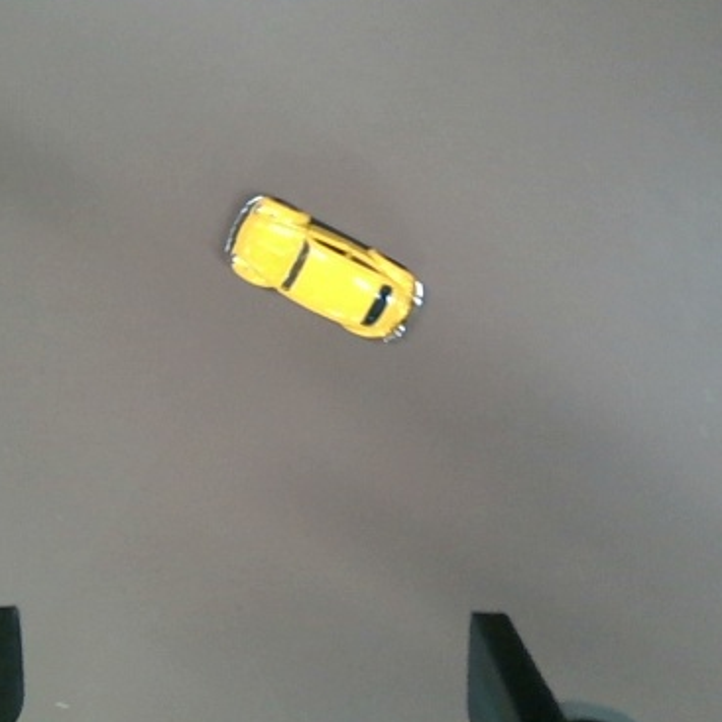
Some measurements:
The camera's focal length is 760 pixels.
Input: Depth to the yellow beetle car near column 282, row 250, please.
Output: The camera is 40.7 cm from the yellow beetle car near column 282, row 250.
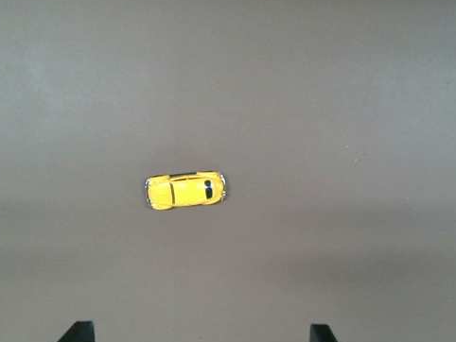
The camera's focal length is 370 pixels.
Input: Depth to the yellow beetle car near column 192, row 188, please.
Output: The camera is 49.3 cm from the yellow beetle car near column 192, row 188.
